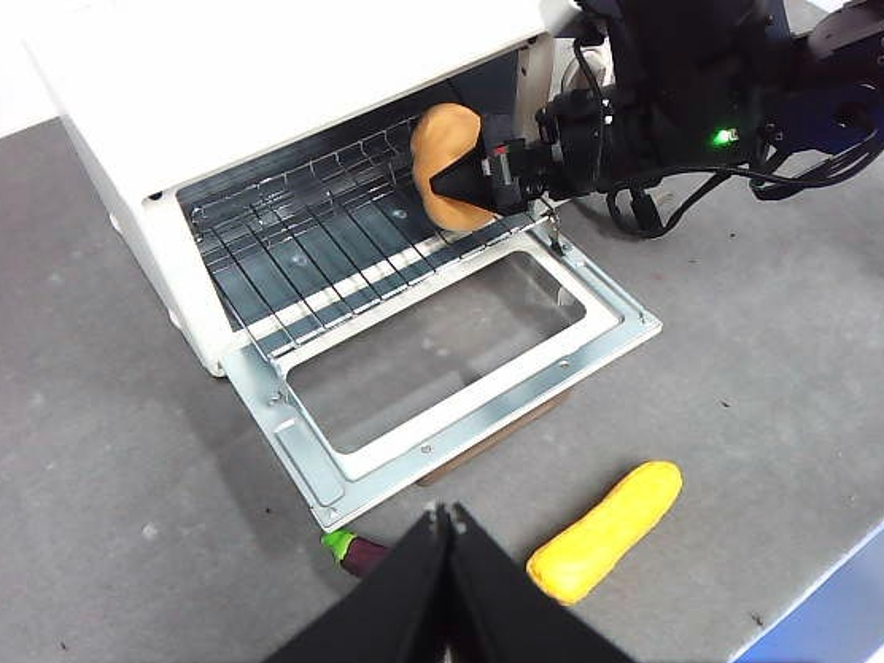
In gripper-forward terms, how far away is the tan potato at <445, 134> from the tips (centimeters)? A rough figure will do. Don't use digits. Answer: Forty-two centimetres.
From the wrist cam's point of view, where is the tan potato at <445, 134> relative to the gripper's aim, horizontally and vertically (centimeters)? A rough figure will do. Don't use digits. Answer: Left: zero centimetres, up: six centimetres.
